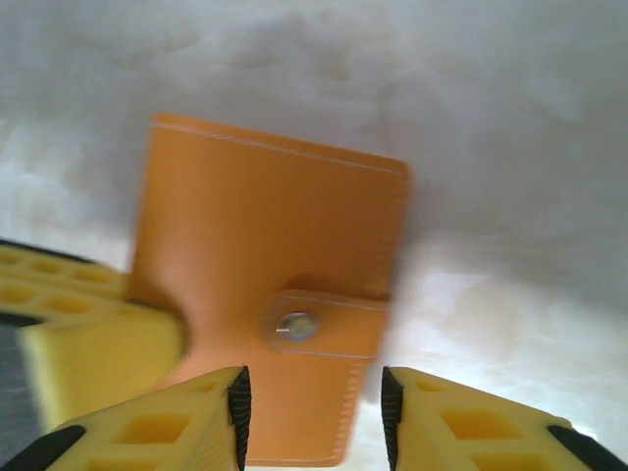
Can you tell how far the orange cover is from the camera? A rough figure will do.
109 mm.

Give me the width of the small metal snap stud, please. A rough figure will do.
12 mm.

What's the depth of the small metal snap stud in this frame? A rough figure will do.
117 mm.

Distance from the small metal snap stud located at (297, 326) to the orange cover located at (262, 228)? A rough figure will do.
32 mm.

